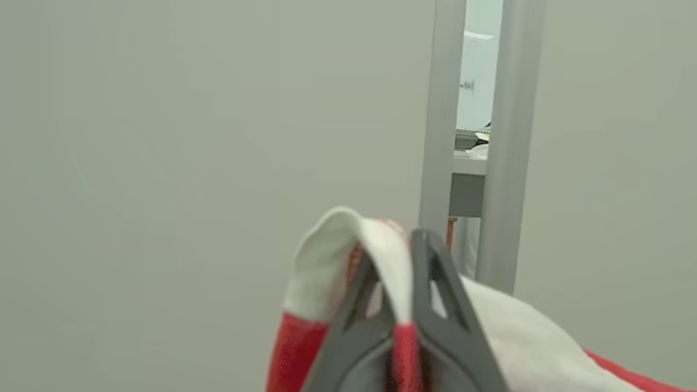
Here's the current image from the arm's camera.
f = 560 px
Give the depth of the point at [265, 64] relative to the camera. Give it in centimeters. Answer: 48.5 cm
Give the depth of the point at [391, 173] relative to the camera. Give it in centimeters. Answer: 51.6 cm
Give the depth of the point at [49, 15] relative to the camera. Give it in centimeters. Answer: 44.2 cm
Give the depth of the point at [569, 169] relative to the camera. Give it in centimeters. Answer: 55.4 cm
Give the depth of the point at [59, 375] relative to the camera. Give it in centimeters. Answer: 44.4 cm
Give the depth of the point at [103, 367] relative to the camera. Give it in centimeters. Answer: 45.3 cm
